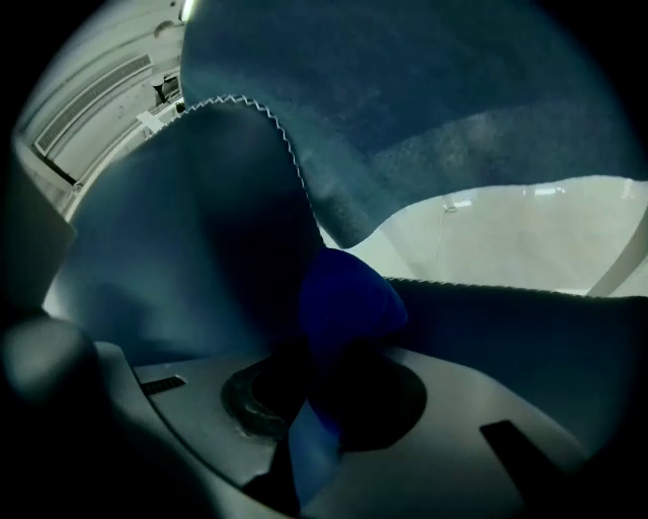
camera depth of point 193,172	9.6 cm
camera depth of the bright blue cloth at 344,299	9.7 cm
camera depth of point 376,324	9.3 cm
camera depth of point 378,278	10.3 cm
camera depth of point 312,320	9.8 cm
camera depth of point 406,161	11.6 cm
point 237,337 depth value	12.3 cm
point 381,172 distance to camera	13.6 cm
